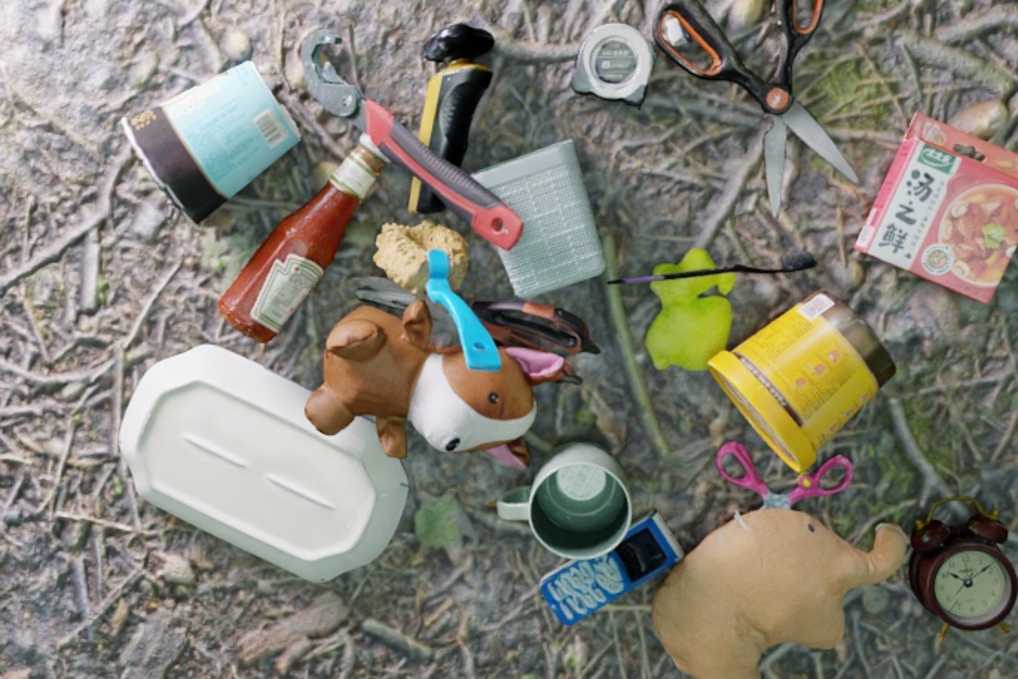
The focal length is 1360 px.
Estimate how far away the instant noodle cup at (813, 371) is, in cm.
112.6
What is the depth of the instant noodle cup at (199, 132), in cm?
115.2
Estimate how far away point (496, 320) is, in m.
1.169
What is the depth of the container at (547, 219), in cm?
114.0
